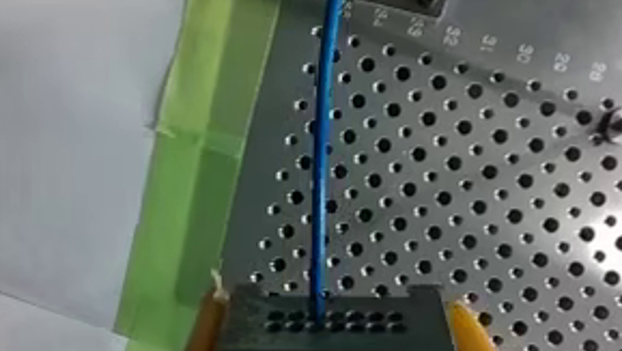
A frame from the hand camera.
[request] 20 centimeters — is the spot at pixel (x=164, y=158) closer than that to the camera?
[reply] no
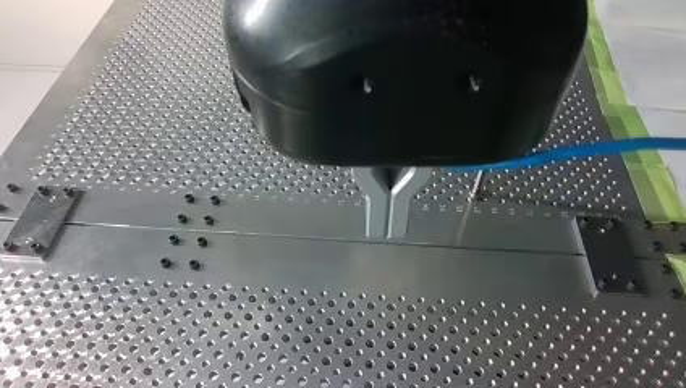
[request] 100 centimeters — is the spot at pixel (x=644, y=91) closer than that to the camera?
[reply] yes
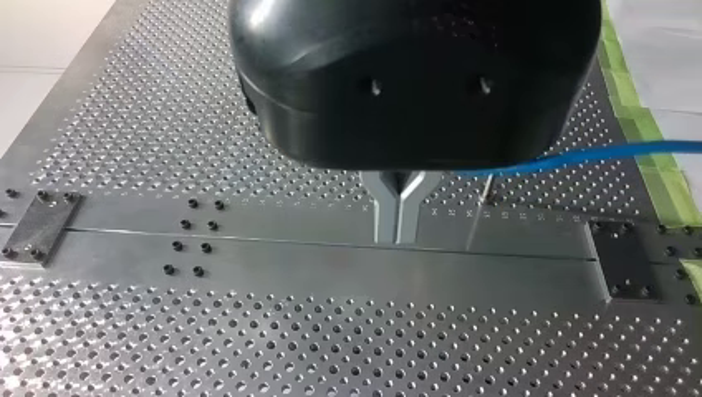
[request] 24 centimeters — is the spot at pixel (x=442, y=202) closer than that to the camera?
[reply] no
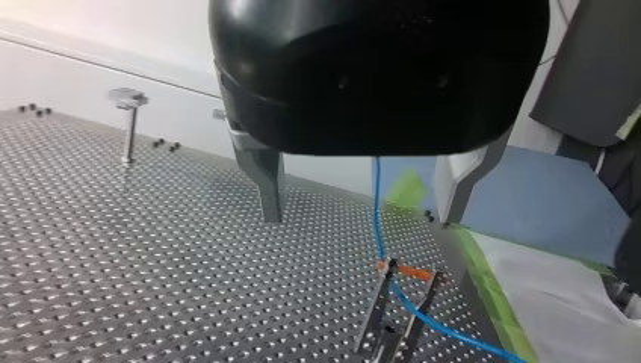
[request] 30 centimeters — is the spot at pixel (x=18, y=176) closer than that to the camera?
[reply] no
